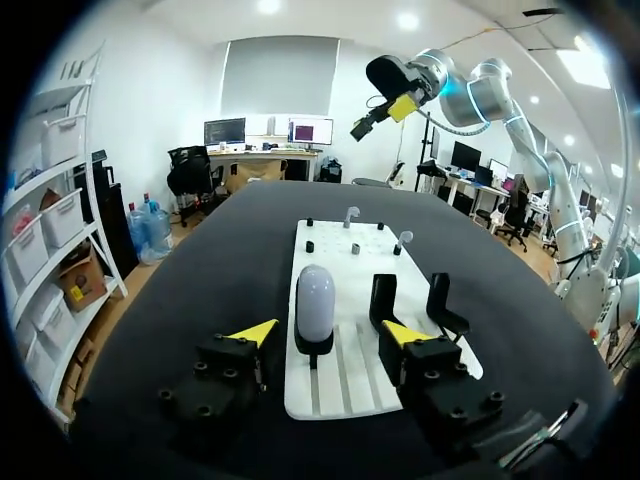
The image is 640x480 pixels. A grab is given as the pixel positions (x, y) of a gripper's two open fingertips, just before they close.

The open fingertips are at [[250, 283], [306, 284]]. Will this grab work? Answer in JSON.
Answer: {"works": false, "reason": "slips"}

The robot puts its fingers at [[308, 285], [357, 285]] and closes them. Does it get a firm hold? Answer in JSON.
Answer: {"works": false, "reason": "slips"}

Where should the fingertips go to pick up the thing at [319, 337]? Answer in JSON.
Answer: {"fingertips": [[281, 318], [348, 318]]}

